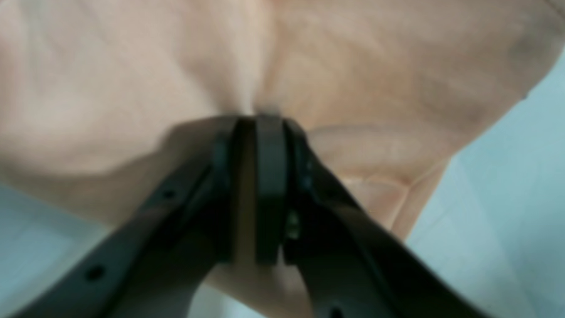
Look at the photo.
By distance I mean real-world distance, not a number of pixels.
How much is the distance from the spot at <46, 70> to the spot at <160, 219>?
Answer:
5.9 cm
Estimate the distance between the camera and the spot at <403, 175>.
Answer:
13.1 cm
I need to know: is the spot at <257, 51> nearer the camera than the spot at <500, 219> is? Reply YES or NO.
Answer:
YES
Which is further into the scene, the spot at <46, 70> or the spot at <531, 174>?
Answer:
The spot at <531, 174>
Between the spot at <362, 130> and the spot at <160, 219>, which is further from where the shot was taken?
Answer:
The spot at <362, 130>
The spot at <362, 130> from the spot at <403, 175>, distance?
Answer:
2.5 cm
